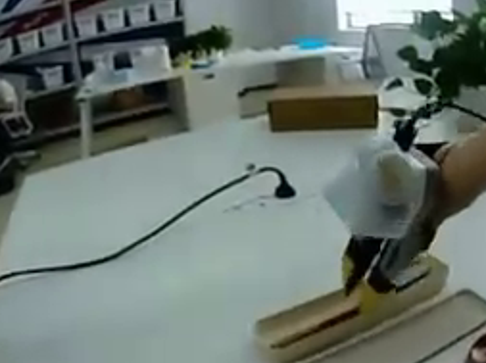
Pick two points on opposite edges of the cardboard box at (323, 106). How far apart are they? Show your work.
True span ≈ 29.9 cm
Opposite edges: (267, 109), (377, 104)
Span in pixels = √((377 − 267)² + (109 − 104)²) = 110 px
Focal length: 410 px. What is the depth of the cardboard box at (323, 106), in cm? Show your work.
Depth = focal length × true span / span in pixels = 410 × 29.9 / 110 = 111.4 cm
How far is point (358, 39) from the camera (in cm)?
425.6
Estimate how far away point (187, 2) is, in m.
5.182
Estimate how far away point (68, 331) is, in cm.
44.0
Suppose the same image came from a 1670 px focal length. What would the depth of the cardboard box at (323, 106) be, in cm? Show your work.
Depth = focal length × true span / span in pixels = 1670 × 29.9 / 110 = 453.9 cm
